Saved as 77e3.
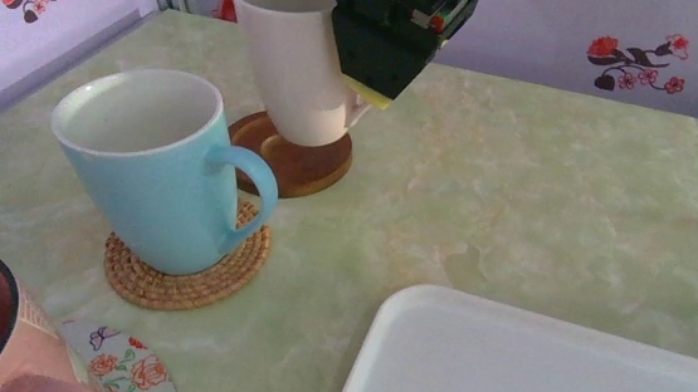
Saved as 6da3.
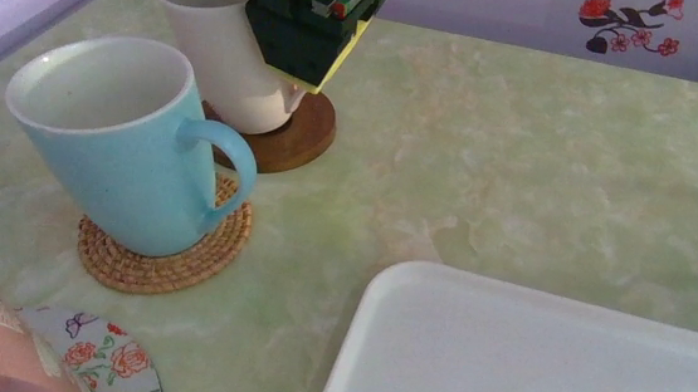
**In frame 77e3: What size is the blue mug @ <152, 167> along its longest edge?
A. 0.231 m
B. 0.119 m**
B

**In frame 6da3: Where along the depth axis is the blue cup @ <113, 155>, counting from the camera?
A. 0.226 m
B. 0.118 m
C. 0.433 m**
A

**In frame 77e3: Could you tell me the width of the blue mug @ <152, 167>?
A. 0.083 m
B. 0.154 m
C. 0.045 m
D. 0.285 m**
A

